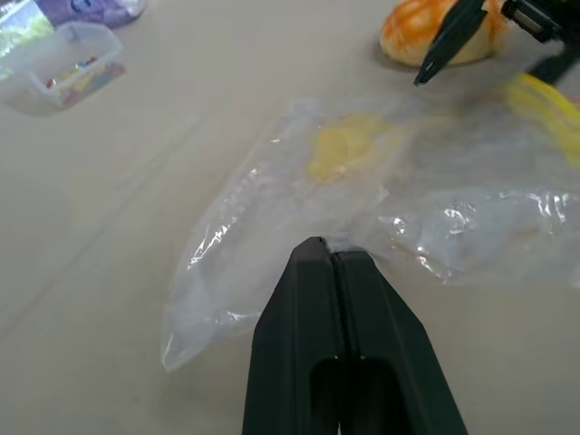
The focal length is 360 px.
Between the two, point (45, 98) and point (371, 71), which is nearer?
point (371, 71)

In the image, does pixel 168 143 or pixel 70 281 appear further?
pixel 168 143

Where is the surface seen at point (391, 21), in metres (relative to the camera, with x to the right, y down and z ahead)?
(0.074, -0.147, 0.257)

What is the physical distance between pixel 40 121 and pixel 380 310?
14.79 inches

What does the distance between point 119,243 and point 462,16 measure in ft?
0.724

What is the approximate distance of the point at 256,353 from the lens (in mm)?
63

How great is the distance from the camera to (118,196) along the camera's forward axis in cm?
22.6

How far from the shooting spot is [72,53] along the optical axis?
38.8cm

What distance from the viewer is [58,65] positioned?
1.237ft

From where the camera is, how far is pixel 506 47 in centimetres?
24.1

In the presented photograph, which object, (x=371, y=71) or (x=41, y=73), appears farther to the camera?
(x=41, y=73)

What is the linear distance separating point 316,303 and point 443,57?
7.31 inches

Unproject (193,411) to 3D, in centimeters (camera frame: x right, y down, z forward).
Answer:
(-3.5, 6.9, 12.9)

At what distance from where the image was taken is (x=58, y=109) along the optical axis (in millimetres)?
334

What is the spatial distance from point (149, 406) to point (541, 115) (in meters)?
0.219

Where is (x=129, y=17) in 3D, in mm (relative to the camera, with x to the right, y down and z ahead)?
(-202, -260, 444)

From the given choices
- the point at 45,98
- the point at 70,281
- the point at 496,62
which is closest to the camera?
the point at 70,281

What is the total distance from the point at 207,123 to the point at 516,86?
0.194 meters

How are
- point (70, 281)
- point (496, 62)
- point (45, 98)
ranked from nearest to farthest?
point (70, 281) → point (496, 62) → point (45, 98)

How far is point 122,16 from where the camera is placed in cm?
44.0

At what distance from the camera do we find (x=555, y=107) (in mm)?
171

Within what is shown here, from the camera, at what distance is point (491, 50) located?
0.238 meters

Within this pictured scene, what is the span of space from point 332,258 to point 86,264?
6.58 inches
